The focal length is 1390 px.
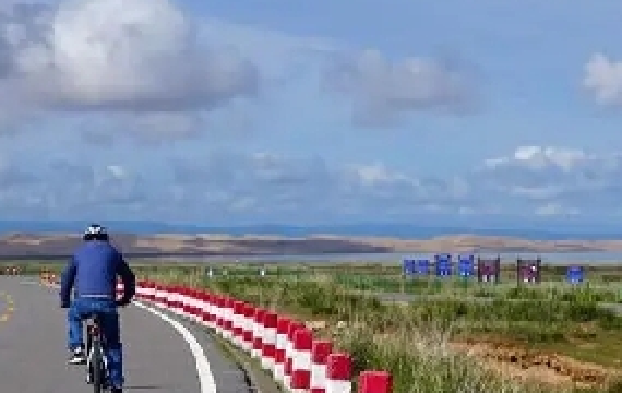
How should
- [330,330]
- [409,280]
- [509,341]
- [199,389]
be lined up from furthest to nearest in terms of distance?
[409,280], [509,341], [330,330], [199,389]

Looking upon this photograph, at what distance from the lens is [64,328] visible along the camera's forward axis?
29254 millimetres

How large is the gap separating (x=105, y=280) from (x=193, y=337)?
1202 cm

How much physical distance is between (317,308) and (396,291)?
54.1ft

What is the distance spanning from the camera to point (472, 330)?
35.1 meters

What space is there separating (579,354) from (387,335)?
1190 cm

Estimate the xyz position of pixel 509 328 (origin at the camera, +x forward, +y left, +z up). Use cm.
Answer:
(3590, -511, -340)

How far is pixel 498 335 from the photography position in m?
34.5

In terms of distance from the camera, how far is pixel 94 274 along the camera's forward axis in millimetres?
13496

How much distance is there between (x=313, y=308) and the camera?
40.5 m

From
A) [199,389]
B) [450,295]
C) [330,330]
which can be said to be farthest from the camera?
[450,295]

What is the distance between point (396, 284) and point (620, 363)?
3421 cm

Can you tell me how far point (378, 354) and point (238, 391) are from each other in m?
2.19

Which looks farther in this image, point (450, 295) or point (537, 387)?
point (450, 295)

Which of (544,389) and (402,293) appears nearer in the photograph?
(544,389)

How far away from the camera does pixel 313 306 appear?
134 ft

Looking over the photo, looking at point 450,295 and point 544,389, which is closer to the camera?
point 544,389

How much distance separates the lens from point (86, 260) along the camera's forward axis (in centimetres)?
1354

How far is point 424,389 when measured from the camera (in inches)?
531

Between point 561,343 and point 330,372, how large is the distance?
23.6m

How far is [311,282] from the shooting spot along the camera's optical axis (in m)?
56.1

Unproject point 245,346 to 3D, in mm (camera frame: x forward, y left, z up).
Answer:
(21578, 1019, -2328)

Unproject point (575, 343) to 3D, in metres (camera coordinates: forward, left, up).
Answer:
(33.62, -6.35, -3.55)
